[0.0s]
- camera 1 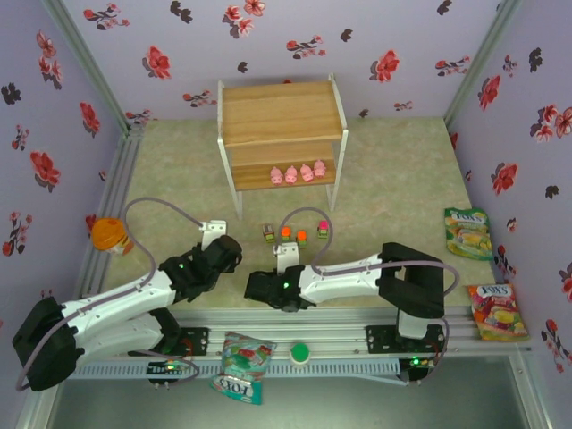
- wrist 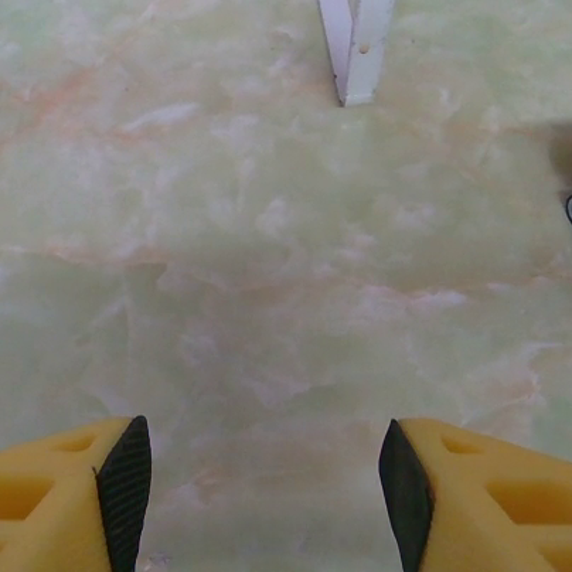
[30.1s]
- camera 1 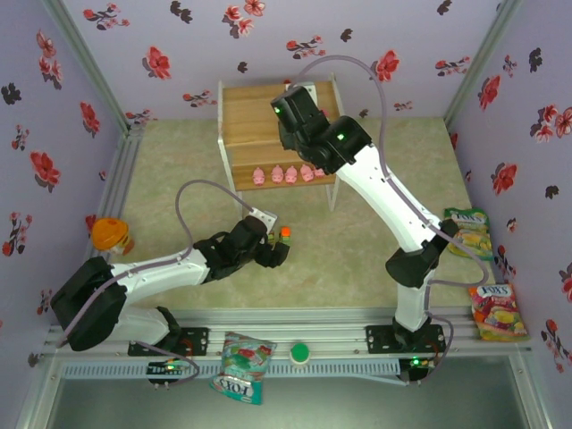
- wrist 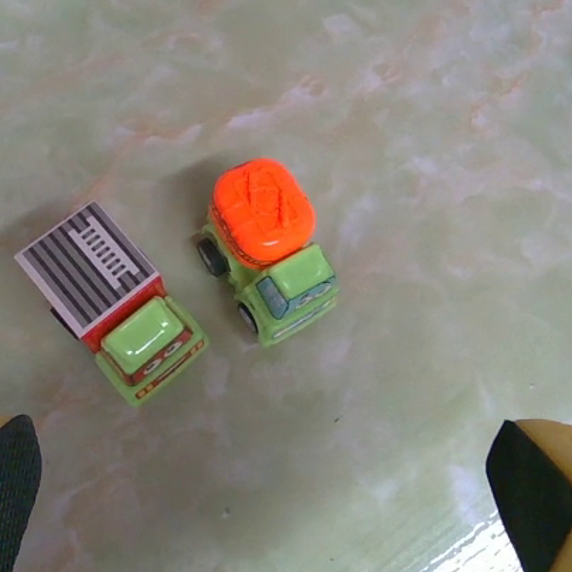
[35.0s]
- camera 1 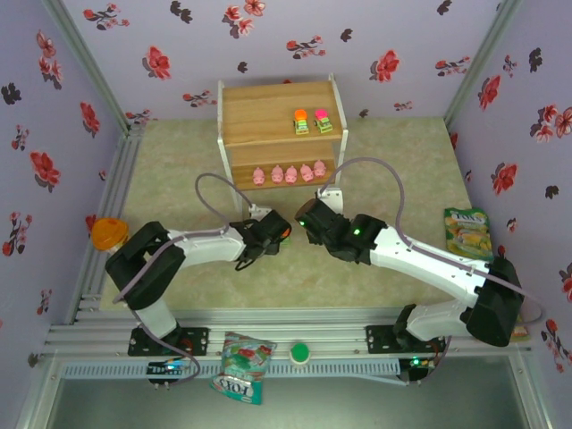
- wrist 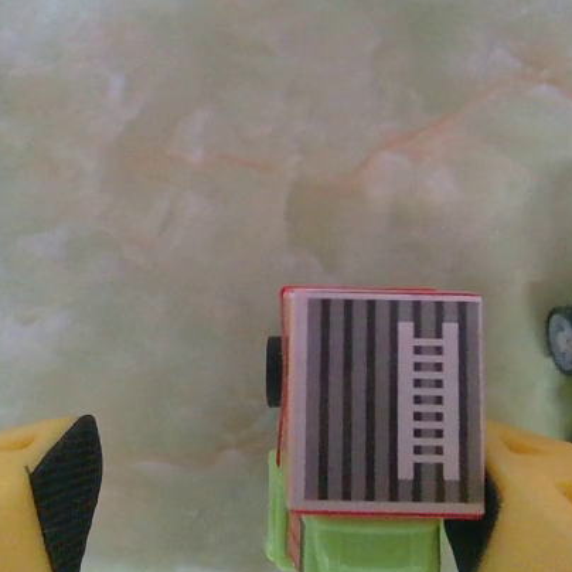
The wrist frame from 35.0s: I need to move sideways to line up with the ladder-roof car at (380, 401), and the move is 1.5 cm right.
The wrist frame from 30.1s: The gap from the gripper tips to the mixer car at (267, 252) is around 6.5 cm.
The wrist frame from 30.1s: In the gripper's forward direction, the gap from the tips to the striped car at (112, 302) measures 4.6 cm.
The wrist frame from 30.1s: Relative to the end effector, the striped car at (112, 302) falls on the left.
